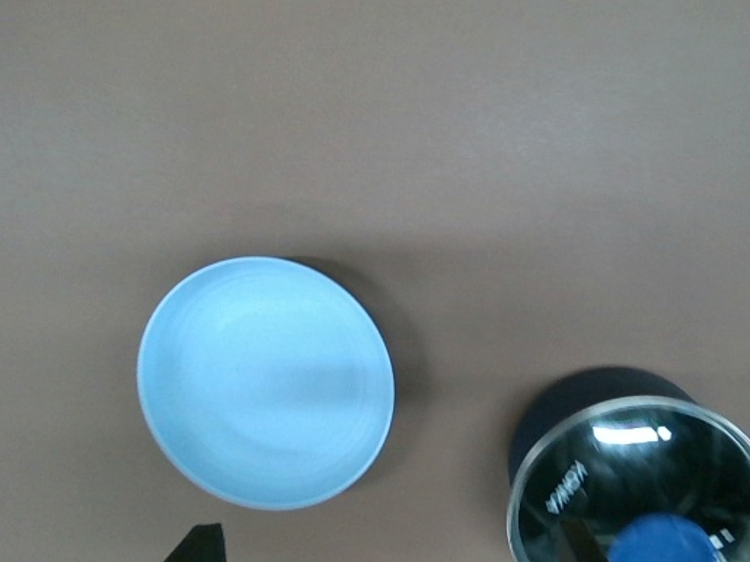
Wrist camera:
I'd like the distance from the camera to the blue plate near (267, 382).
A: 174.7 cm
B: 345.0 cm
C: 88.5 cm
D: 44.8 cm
D
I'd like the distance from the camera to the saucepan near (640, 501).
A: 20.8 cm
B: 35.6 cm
B
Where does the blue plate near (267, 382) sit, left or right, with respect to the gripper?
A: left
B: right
A
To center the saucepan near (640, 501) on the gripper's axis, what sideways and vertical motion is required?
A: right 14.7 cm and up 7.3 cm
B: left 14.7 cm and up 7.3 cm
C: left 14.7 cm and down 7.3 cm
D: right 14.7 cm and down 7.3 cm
D
